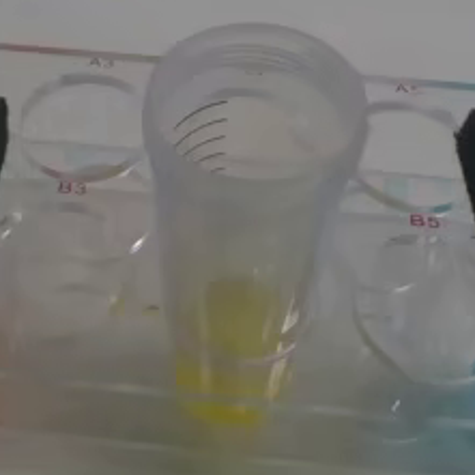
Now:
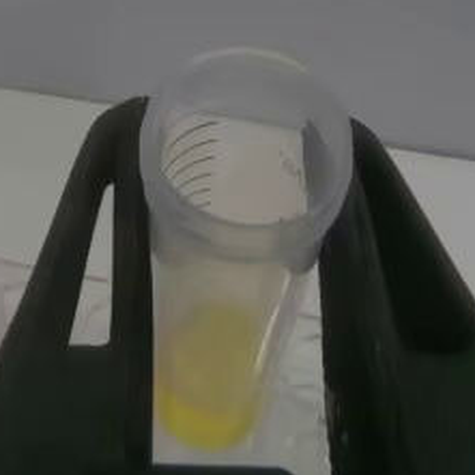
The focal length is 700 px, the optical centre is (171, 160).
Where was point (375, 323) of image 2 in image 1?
on the gripper
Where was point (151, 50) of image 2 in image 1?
out of view
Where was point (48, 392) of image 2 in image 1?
on the gripper
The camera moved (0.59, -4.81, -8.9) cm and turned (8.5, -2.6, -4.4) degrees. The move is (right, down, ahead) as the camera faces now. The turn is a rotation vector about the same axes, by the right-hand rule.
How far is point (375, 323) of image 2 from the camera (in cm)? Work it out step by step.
Match in image 1: it moves with the camera, so can't triangulate
Depth ≈ 8.3 cm
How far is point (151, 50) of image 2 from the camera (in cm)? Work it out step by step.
Match in image 1: out of view, so can't triangulate
Depth ≈ 41.1 cm
